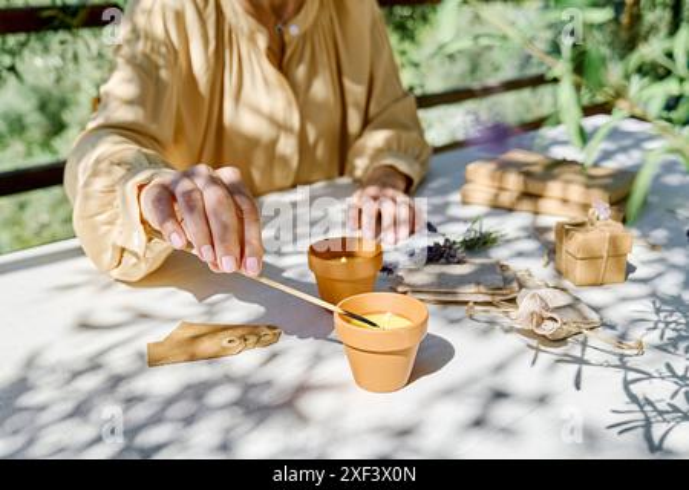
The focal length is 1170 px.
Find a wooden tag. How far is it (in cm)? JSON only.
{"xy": [208, 342], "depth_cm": 96.0}
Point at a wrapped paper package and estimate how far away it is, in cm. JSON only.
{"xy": [544, 184], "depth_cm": 125.3}
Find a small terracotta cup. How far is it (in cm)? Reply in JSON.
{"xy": [380, 345], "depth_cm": 85.5}
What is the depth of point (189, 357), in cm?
94.0
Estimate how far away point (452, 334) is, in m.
0.974
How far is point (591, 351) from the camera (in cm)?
94.3
